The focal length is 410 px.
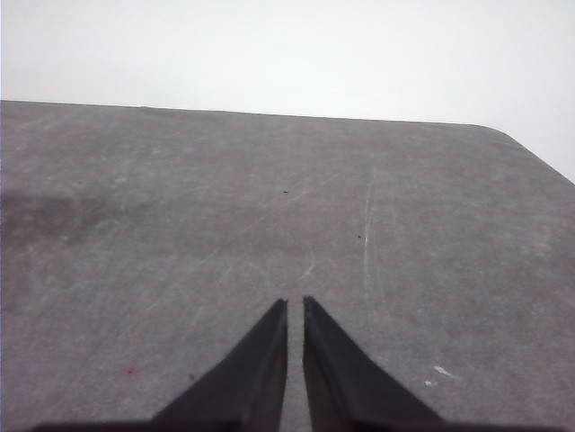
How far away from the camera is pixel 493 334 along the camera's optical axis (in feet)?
0.956

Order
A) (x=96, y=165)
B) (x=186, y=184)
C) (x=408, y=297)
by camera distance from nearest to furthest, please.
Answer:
(x=408, y=297) → (x=186, y=184) → (x=96, y=165)

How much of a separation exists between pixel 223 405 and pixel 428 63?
2.276 feet

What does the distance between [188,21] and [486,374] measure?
0.621 meters

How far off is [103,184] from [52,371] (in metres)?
0.252

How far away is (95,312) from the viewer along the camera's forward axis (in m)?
0.285

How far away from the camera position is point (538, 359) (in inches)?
10.79

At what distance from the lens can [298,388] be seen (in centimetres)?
24.4

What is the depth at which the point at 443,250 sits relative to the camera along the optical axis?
1.241ft

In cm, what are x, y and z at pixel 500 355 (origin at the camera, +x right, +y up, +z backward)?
(13.8, -9.5, -27.4)

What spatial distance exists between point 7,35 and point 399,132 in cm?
64.7

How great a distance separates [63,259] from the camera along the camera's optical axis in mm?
333

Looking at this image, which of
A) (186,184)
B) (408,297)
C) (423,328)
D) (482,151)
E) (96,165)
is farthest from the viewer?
(482,151)

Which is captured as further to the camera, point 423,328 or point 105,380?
point 423,328

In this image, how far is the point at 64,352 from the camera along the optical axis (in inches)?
10.04

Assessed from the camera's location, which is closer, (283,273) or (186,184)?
(283,273)

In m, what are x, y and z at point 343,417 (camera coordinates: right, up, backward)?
(0.008, -0.034, -0.069)

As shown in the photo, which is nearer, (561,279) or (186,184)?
(561,279)

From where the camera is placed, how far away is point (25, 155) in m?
0.501

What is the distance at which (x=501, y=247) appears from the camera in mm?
387

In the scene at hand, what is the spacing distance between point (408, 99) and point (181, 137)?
1.255ft

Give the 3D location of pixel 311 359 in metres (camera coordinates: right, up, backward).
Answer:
(0.004, -0.035, -0.099)

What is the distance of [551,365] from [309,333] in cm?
24.6
